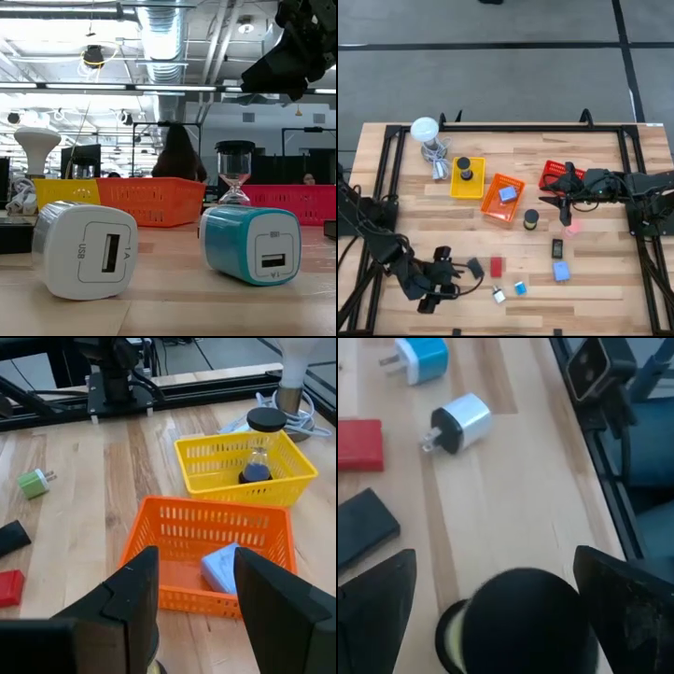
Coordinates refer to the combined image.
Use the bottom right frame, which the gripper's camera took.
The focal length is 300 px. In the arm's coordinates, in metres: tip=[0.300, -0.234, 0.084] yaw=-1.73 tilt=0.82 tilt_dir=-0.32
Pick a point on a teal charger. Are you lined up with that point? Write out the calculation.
Teal charger: at (421, 357)
Spot straight below the gripper: (463, 603)
Error right in the image: about -0.040 m
Error up in the image: about 0.174 m
Image right, in the arm's axes = (cos(yaw), sin(yaw)) = (cos(-1.73), sin(-1.73)) = (-0.159, -0.987)
Image up, in the arm's axes = (-sin(yaw), cos(yaw)) = (0.987, -0.159)
Move = error right * image right + error up * image up = -0.040 * (-0.159, -0.987) + 0.174 * (0.987, -0.159) = (0.178, 0.012) m
New position = tip + move = (0.300, -0.234) + (0.178, 0.012) = (0.478, -0.222) m
Length of the move = sqrt(0.178^2 + 0.012^2) = 0.178 m
Lined up (within 0.02 m)? 0.178 >= 0.02, so no
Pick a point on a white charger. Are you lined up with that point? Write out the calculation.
White charger: at (461, 421)
Spot straight below the gripper: (463, 603)
Error right in the image: about -0.008 m
Error up in the image: about 0.115 m
Image right, in the arm's axes = (cos(yaw), sin(yaw)) = (cos(-1.73), sin(-1.73)) = (-0.159, -0.987)
Image up, in the arm's axes = (-sin(yaw), cos(yaw)) = (0.987, -0.159)
Move = error right * image right + error up * image up = -0.008 * (-0.159, -0.987) + 0.115 * (0.987, -0.159) = (0.115, -0.010) m
New position = tip + move = (0.300, -0.234) + (0.115, -0.010) = (0.415, -0.244) m
Length of the move = sqrt(0.115^2 + (-0.010)^2) = 0.115 m
Lined up (within 0.02 m)? 0.115 >= 0.02, so no
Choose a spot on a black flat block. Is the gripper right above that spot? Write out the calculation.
Black flat block: at (339, 536)
Spot straight below the gripper: (463, 603)
Error right in the image: about -0.077 m
Error up in the image: about 0.033 m
Image right, in the arm's axes = (cos(yaw), sin(yaw)) = (cos(-1.73), sin(-1.73)) = (-0.159, -0.987)
Image up, in the arm's axes = (-sin(yaw), cos(yaw)) = (0.987, -0.159)
Move = error right * image right + error up * image up = -0.077 * (-0.159, -0.987) + 0.033 * (0.987, -0.159) = (0.045, 0.071) m
New position = tip + move = (0.300, -0.234) + (0.045, 0.071) = (0.345, -0.163) m
Length of the move = sqrt(0.045^2 + 0.071^2) = 0.084 m
Lined up (within 0.02 m)? 0.084 >= 0.02, so no
